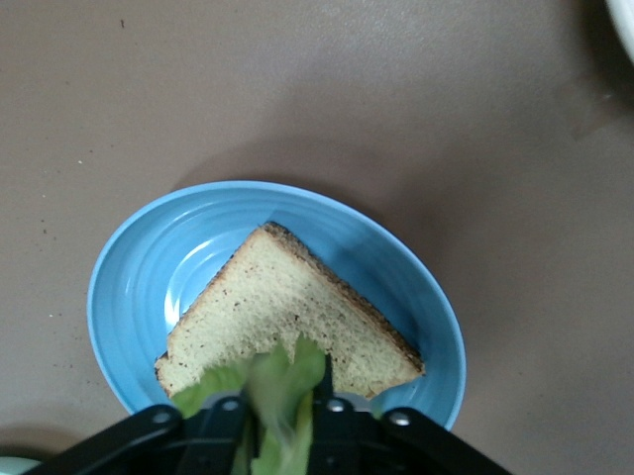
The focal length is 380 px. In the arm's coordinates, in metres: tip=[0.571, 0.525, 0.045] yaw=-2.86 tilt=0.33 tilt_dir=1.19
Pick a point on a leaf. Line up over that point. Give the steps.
Leaf: pixel (281, 381)
Where the gripper would land: (308, 340)
Error right in the picture ~ 0.002 m
Error up in the picture ~ 0.017 m, ignoring height (the point only appears below the landing spot because of the viewpoint)
Picture right, in the arm's axes = (cos(yaw), sin(yaw)) = (cos(-2.86), sin(-2.86)) = (-0.961, -0.278)
Picture up, in the arm's axes = (-sin(yaw), cos(yaw)) = (0.278, -0.961)
Move = error right * picture right + error up * picture up = 0.002 * (-0.961, -0.278) + 0.017 * (0.278, -0.961) = (0.003, -0.017) m
Target = tip + move = (0.571, 0.525) + (0.003, -0.017) = (0.574, 0.508) m
Length of the move = sqrt(0.003**2 + (-0.017)**2) = 0.017 m
Lined up already (within 0.02 m)? 0.017 < 0.02, so yes
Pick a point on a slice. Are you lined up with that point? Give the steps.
Slice: pixel (287, 306)
Where the gripper would land: (308, 340)
Error right in the picture ~ -0.010 m
Error up in the picture ~ 0.016 m
Picture right, in the arm's axes = (cos(yaw), sin(yaw)) = (cos(-2.86), sin(-2.86)) = (-0.961, -0.278)
Picture up, in the arm's axes = (-sin(yaw), cos(yaw)) = (0.278, -0.961)
Move = error right * picture right + error up * picture up = -0.010 * (-0.961, -0.278) + 0.016 * (0.278, -0.961) = (0.014, -0.013) m
Target = tip + move = (0.571, 0.525) + (0.014, -0.013) = (0.585, 0.512) m
Length of the move = sqrt(0.014**2 + (-0.013)**2) = 0.019 m
Lined up (within 0.02 m)? 0.019 < 0.02, so yes
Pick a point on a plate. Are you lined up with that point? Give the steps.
Plate: pixel (129, 296)
Where the gripper would land: (308, 340)
Error right in the picture ~ -0.097 m
Error up in the picture ~ 0.014 m
Picture right, in the arm's axes = (cos(yaw), sin(yaw)) = (cos(-2.86), sin(-2.86)) = (-0.961, -0.278)
Picture up, in the arm's axes = (-sin(yaw), cos(yaw)) = (0.278, -0.961)
Move = error right * picture right + error up * picture up = -0.097 * (-0.961, -0.278) + 0.014 * (0.278, -0.961) = (0.097, 0.014) m
Target = tip + move = (0.571, 0.525) + (0.097, 0.014) = (0.668, 0.539) m
Length of the move = sqrt(0.097**2 + 0.014**2) = 0.098 m
Lined up (within 0.02 m)? 0.098 >= 0.02, so no
